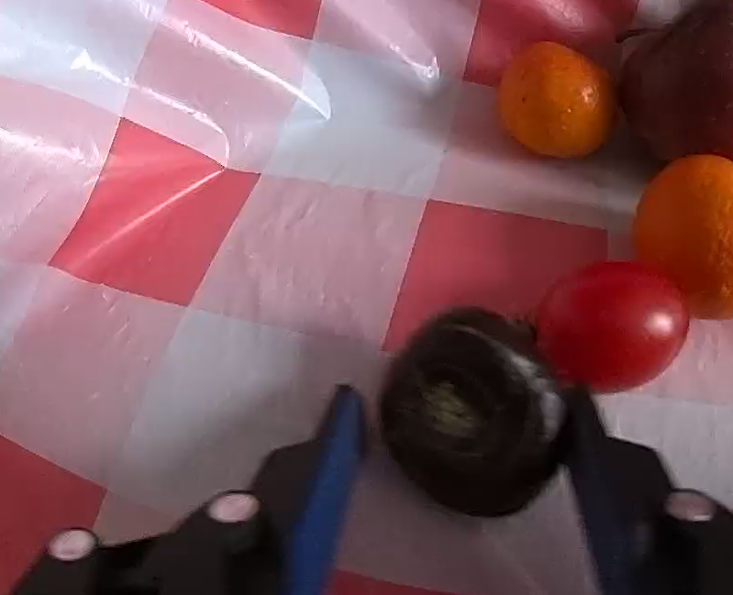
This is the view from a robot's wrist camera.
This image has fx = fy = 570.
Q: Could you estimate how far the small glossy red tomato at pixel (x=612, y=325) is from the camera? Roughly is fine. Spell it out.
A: eleven centimetres
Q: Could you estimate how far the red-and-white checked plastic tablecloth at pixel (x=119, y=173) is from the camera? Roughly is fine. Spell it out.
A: sixteen centimetres
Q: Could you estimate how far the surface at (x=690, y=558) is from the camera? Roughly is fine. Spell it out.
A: six centimetres
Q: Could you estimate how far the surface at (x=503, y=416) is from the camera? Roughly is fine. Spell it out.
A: ten centimetres
